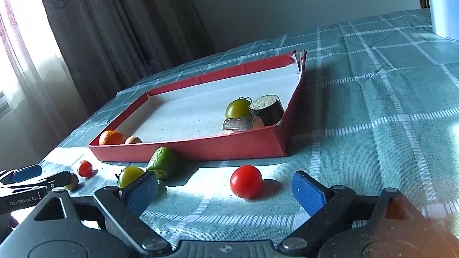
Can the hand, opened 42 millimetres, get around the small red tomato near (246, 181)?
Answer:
Yes
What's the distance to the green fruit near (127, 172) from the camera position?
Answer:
Roughly 231 millimetres.
